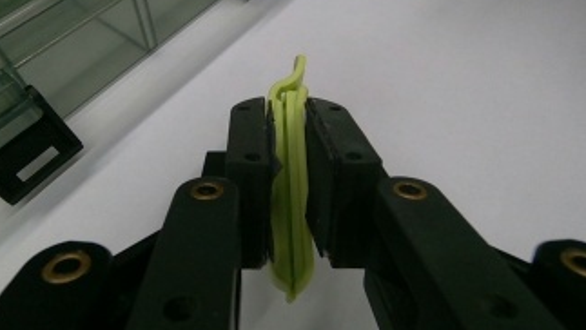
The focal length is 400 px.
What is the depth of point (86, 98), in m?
0.141
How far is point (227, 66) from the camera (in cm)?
15.4
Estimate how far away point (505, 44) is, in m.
0.163
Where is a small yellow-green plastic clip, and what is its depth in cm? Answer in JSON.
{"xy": [291, 187], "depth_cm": 9.2}
